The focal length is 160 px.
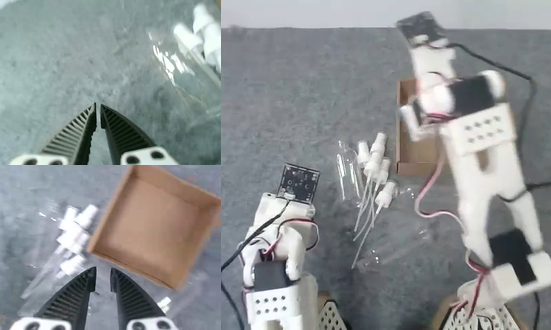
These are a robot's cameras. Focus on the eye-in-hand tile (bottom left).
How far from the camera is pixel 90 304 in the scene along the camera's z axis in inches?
11.31

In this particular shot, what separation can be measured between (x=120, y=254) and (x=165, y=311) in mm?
133

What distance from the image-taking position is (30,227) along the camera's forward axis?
0.284m

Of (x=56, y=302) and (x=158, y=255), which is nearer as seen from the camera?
(x=56, y=302)

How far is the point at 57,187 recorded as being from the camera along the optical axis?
0.287 meters

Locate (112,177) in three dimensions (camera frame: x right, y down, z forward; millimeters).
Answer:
(-1, -130, 286)

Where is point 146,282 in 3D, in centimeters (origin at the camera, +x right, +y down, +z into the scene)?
(6.0, 6.3, 28.4)

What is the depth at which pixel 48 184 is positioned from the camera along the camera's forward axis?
0.937 feet

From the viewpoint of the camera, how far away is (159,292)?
0.930 ft

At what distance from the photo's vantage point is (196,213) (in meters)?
0.293

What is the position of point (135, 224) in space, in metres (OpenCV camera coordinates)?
(0.042, -0.043, 0.290)

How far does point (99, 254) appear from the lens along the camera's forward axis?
0.911ft

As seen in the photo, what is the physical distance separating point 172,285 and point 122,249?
106 mm

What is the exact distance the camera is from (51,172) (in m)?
0.285

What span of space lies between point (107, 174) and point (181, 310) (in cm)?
28.4

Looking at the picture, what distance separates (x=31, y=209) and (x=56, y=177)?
0.074 metres

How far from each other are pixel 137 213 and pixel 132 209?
0.011 meters

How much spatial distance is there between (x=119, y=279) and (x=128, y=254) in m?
0.174

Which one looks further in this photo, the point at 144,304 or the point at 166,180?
the point at 166,180

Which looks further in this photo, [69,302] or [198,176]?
[198,176]

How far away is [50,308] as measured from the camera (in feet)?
0.282
